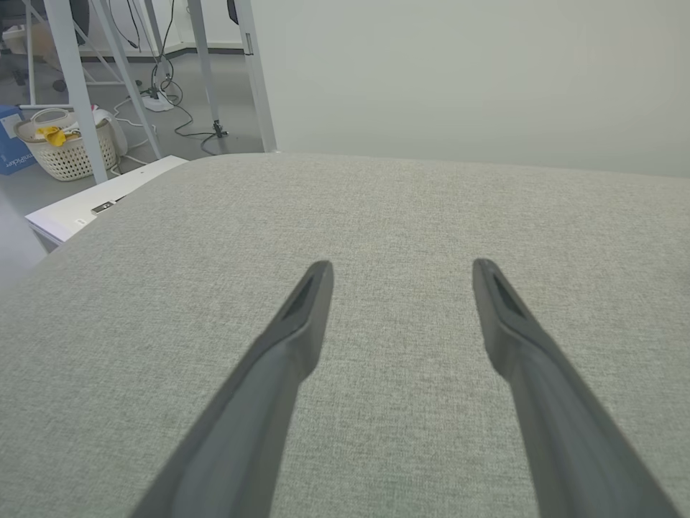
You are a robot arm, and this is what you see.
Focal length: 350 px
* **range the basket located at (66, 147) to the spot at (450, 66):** 106 centimetres
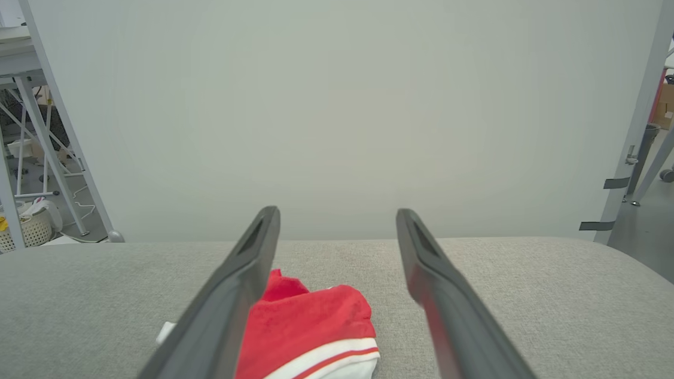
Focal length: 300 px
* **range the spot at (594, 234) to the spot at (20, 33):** 134 centimetres
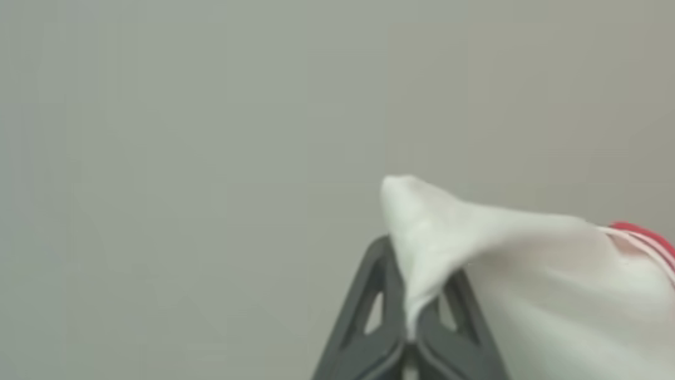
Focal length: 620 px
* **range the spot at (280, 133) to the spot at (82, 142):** 12 centimetres
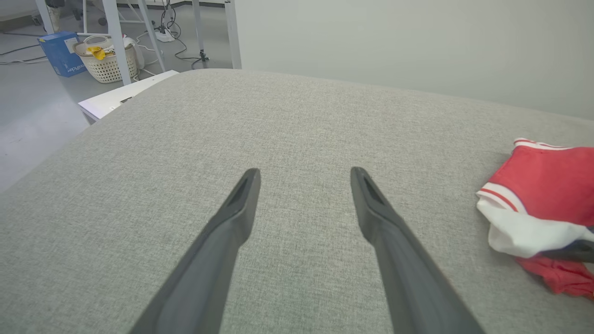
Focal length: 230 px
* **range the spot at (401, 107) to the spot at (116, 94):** 75 centimetres
